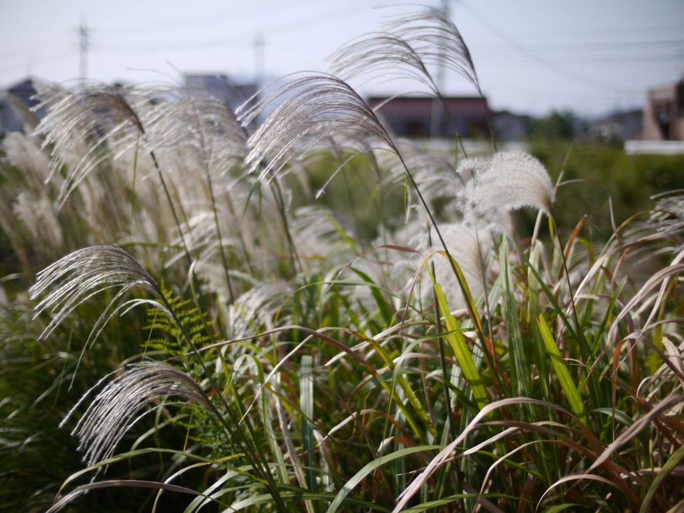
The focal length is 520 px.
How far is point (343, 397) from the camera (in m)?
1.47
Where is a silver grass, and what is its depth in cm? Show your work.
Pixel: (308, 119)
Edge pixels: (248, 141), (364, 103)
Size in the image = sqrt((364 - 248)^2 + (141 - 103)^2) = 122 px
Real size: about 21.3 cm
Distance = focal length * real size / size in the image = 520 * 21.3 / 122 = 90.8 cm
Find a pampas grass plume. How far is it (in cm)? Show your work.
Pixel: (505, 183)
Edge pixels: (465, 184), (551, 183)
Size in the image = sqrt((551 - 465)^2 + (184 - 183)^2) = 86 px
Real size: about 17.2 cm
Distance = focal length * real size / size in the image = 520 * 17.2 / 86 = 104.0 cm
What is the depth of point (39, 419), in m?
1.52
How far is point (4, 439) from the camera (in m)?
1.49
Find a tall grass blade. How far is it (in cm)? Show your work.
Pixel: (563, 371)
Edge pixels: (538, 316), (585, 423)
Size in the image = sqrt((585 - 538)^2 + (423 - 316)^2) = 117 px
Real size: about 22.7 cm
Distance = focal length * real size / size in the image = 520 * 22.7 / 117 = 100.9 cm
